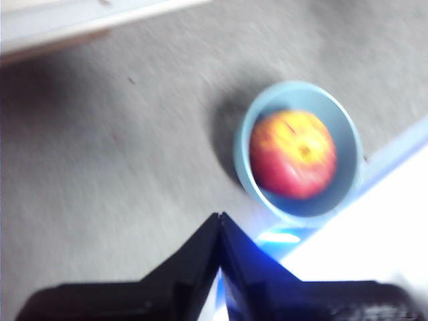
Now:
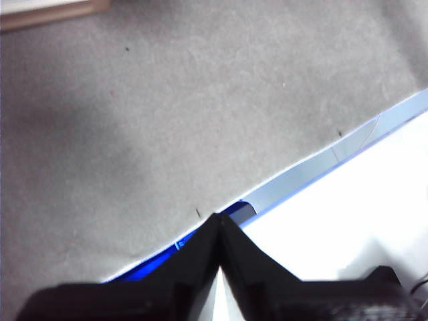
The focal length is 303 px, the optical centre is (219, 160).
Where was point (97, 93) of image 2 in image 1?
[99, 138]
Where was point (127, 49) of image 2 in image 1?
[131, 80]
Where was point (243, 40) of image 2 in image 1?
[263, 58]
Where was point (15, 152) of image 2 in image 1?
[5, 220]
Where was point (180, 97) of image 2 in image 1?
[194, 133]
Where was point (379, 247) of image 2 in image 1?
[405, 282]
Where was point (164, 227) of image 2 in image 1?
hidden
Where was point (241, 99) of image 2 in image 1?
hidden
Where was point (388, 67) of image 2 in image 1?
[419, 78]
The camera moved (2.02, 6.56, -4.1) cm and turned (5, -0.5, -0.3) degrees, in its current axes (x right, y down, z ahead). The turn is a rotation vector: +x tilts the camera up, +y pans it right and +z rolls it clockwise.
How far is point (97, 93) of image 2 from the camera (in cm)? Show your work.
Match in image 1: (99, 138)
Lens distortion: small
With the camera's turn undone = (99, 138) rotated by (-5, 0.5, 0.3) degrees = (102, 164)
Disparity in y = 164 - 93 = 71 px
Pixels from centre = 164 - 160 = 4 px
Depth = (focal length * move down - pixels from centre * move ahead) / disparity = (303 * 6.56 - 4 * (-4.1)) / 71 = (1987.68 - (-16.4)) / 71 = 2004.08 / 71 = 28.2 cm
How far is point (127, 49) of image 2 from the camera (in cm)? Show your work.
Match in image 1: (131, 80)
Lens distortion: small
With the camera's turn undone = (131, 80) rotated by (-5, 0.5, 0.3) degrees = (136, 107)
Disparity in y = 107 - 49 = 58 px
Pixels from centre = 107 - 160 = -53 px
Depth = (focal length * move down - pixels from centre * move ahead) / disparity = (303 * 6.56 - (-53) * (-4.1)) / 58 = (1987.68 - 217.3) / 58 = 1770.38 / 58 = 30.5 cm
